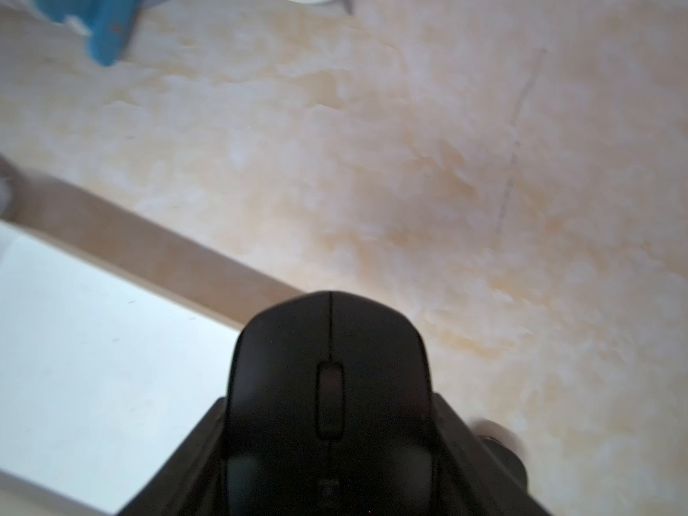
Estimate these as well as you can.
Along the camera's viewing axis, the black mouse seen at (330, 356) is 2.9 inches out.
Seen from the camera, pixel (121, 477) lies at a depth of 7.9 inches.
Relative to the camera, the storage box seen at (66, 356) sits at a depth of 7.6 inches.
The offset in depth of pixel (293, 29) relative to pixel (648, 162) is -1.5 inches.
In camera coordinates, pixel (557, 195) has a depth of 9.7 inches.
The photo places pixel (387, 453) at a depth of 2.7 inches.
